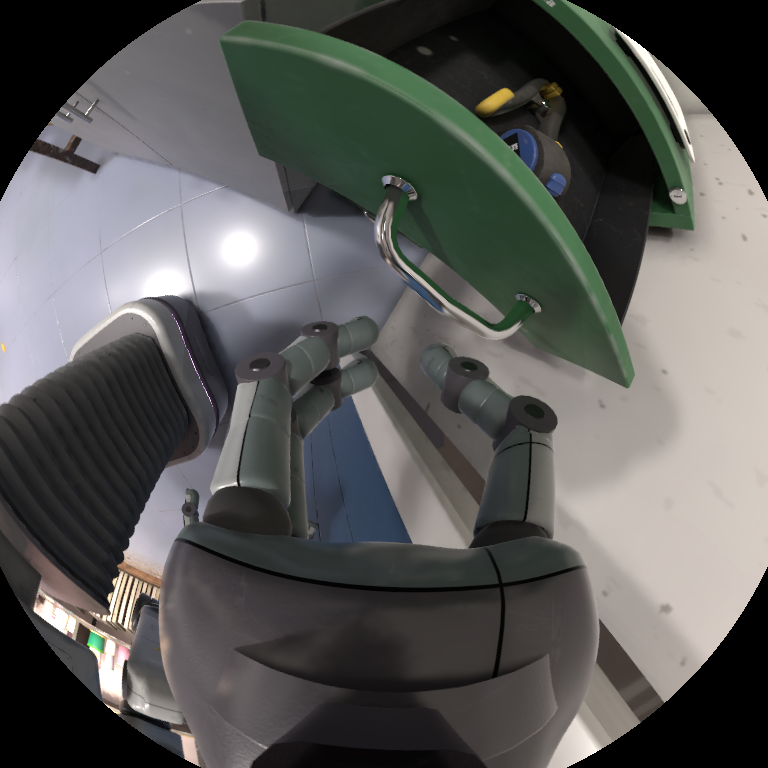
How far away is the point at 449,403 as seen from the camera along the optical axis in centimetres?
10.7

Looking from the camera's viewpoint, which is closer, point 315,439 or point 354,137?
point 354,137

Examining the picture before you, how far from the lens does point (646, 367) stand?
0.160 metres

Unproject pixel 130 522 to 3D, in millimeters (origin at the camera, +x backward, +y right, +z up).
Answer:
(-218, -402, -220)

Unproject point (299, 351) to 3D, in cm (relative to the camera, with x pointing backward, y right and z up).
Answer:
(-8.7, -3.0, 1.1)

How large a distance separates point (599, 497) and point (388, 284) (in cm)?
78.9

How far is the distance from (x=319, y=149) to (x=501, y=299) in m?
0.165

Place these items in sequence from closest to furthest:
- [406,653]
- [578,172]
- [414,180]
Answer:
[406,653] → [414,180] → [578,172]

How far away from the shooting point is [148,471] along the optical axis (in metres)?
0.313

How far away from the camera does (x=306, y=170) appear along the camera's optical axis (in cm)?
12.2

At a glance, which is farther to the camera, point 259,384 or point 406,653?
point 259,384

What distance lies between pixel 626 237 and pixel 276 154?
1.054 feet

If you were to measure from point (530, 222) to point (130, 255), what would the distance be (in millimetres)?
1073

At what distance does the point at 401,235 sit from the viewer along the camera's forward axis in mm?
742

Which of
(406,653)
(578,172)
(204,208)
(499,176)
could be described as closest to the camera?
(406,653)

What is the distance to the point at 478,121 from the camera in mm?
49

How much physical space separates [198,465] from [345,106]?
117.4cm

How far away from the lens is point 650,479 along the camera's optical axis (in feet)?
0.408

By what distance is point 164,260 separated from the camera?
544 mm

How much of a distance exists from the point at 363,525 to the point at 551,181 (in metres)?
0.388

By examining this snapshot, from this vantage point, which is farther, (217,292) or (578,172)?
(217,292)

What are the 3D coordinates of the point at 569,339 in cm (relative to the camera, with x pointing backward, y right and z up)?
(-15.5, 13.9, 3.3)

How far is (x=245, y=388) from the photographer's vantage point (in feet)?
0.223
